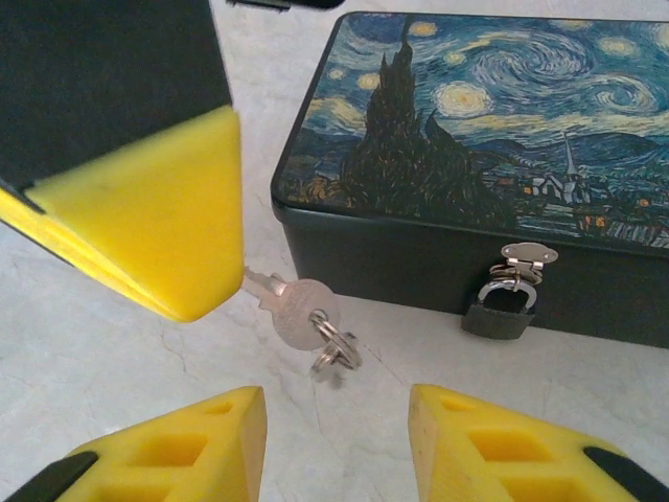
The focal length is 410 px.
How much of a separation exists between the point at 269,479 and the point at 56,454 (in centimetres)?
12.0

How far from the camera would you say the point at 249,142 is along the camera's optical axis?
1.128 ft

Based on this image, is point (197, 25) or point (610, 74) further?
point (610, 74)

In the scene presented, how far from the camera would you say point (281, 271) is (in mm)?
273

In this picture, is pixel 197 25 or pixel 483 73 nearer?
pixel 197 25

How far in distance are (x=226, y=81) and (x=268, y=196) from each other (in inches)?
9.45

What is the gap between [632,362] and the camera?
22.2 cm

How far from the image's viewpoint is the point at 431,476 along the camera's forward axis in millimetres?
75

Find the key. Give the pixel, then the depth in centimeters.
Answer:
(301, 310), 9.5 centimeters

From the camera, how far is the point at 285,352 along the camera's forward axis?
24.2 centimetres

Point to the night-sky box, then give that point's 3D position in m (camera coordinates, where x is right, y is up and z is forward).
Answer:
(470, 126), at (0.073, 0.065, 0.211)

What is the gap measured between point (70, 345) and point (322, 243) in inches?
7.00

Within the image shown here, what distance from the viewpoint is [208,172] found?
71 millimetres

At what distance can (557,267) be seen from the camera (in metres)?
0.182

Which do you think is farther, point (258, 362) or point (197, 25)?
point (258, 362)

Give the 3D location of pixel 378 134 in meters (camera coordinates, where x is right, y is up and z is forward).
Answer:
(0.026, 0.061, 0.212)

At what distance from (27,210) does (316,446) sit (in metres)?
0.190

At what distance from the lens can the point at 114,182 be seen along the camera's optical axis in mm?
61

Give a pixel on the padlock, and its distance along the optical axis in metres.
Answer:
(502,305), 0.206 metres

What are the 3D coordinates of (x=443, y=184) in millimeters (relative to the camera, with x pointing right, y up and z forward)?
(53, 31, 191)
